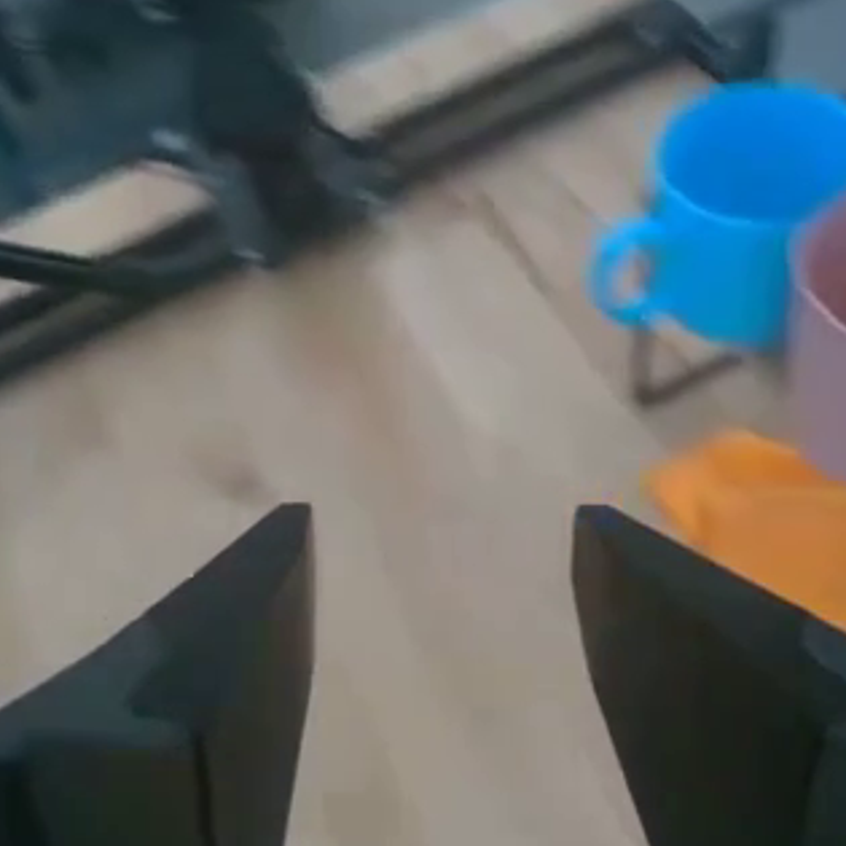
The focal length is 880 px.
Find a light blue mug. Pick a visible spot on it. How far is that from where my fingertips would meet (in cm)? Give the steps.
Where the fingertips would meet: pixel (448, 565), depth ≈ 10.9 cm
Light blue mug: pixel (769, 149), depth ≈ 39.4 cm
Ahead = object depth − fingertip depth = 39.4 − 10.9 = 28.5 cm
Right of the fingertips ≈ 17.2 cm
Down from the fingertips ≈ -13.9 cm
Distance = √(ahead² + right² + down²) = √(28.5² + 17.2² + (-13.9)²) = 36.1 cm
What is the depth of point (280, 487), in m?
0.603
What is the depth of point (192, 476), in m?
0.622
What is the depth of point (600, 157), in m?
0.721
